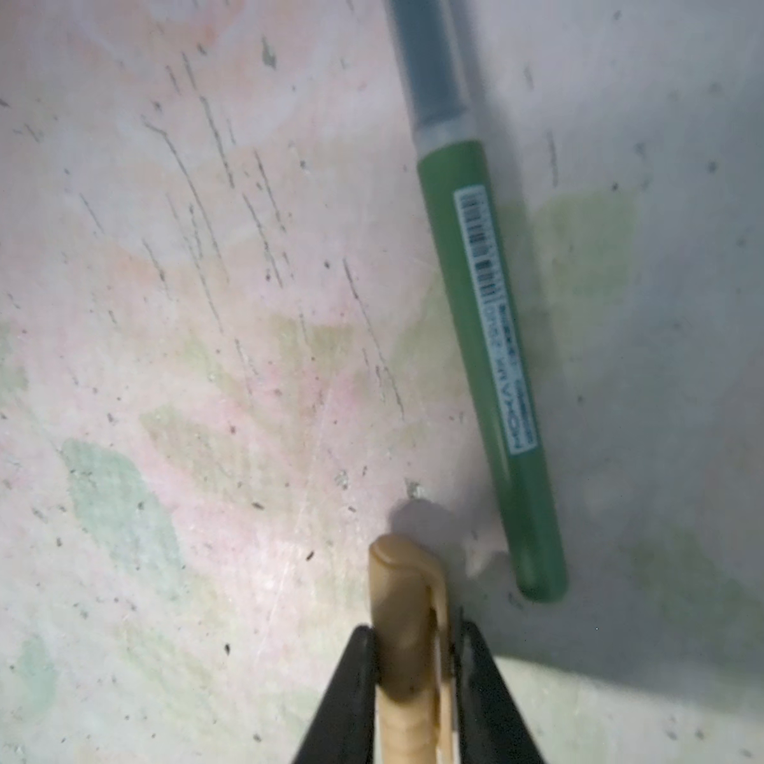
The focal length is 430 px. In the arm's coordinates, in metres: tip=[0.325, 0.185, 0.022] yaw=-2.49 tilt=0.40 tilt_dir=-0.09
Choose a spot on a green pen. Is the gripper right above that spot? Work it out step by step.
Green pen: pixel (452, 168)
Going straight down, the gripper lands at: (405, 646)
Offset right in the image: about 0.010 m
Offset up in the image: about 0.088 m
Image right, in the arm's axes = (cos(yaw), sin(yaw)) = (cos(-2.49), sin(-2.49)) = (-0.795, -0.606)
Image up, in the arm's axes = (-sin(yaw), cos(yaw)) = (0.606, -0.795)
Move = offset right * image right + offset up * image up = 0.010 * (-0.795, -0.606) + 0.088 * (0.606, -0.795) = (0.045, -0.076) m
New position = tip + move = (0.325, 0.185) + (0.045, -0.076) = (0.370, 0.109) m
Distance to move = sqrt(0.045^2 + (-0.076)^2) = 0.088 m
Lined up (within 0.02 m)? 0.088 >= 0.02, so no
